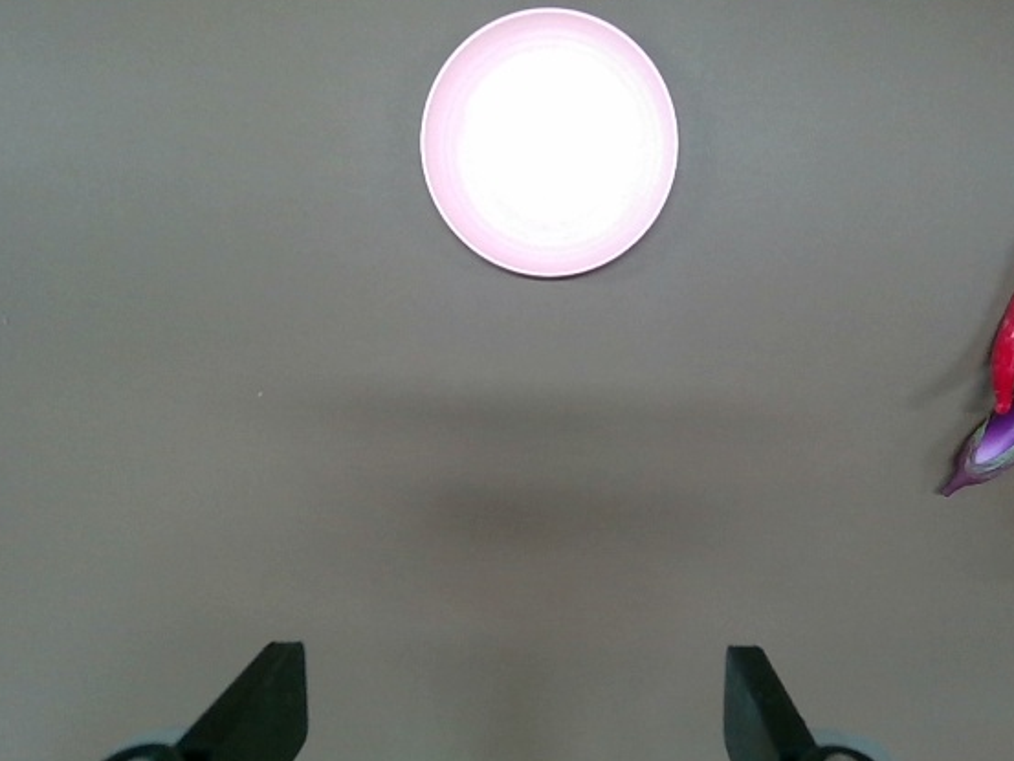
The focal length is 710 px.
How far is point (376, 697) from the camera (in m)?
0.67
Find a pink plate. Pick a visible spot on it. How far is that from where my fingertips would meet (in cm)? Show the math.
Where the fingertips would meet: at (518, 660), depth ≈ 16.4 cm
Pink plate: at (547, 143), depth ≈ 55.5 cm
Ahead = object depth − fingertip depth = 55.5 − 16.4 = 39.1 cm
Right of the fingertips ≈ -0.2 cm
Down from the fingertips ≈ -25.6 cm
Straight-line distance = √(ahead² + right² + down²) = √(39.1² + (-0.2)² + (-25.6)²) = 46.7 cm
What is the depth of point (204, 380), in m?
0.61
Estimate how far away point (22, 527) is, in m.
0.64
